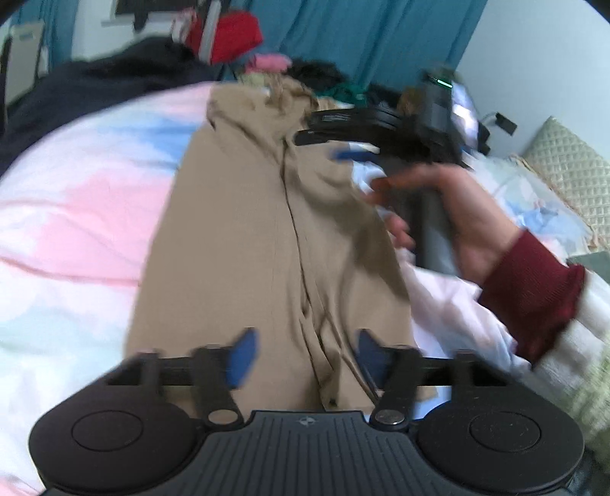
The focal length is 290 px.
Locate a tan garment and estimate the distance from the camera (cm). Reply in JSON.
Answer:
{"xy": [248, 237], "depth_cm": 26.2}

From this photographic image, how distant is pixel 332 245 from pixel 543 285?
0.201 meters

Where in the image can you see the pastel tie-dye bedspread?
(76, 214)

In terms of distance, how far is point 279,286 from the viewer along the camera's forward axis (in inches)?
9.21

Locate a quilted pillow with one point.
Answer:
(572,172)

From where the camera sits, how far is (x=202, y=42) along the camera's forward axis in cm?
86.0

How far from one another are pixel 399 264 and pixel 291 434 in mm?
277

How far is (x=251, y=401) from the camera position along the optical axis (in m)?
0.171

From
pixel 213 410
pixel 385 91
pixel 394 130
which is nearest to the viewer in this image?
pixel 213 410

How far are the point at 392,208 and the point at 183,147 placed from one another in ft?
0.949

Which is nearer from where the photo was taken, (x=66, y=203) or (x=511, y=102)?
(x=66, y=203)

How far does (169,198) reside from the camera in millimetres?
266

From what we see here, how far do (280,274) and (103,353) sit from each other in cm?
15.8

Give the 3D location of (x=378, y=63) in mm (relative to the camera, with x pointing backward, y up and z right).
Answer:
(-1482, 1327, 475)

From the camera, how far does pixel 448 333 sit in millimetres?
267

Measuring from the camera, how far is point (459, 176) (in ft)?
0.672

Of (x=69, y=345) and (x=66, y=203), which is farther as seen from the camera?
(x=66, y=203)

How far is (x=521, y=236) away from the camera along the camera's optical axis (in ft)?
0.591

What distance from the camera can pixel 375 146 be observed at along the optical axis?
0.262m

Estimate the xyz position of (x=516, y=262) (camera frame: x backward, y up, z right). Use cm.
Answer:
(-17.9, 0.3, 16.4)
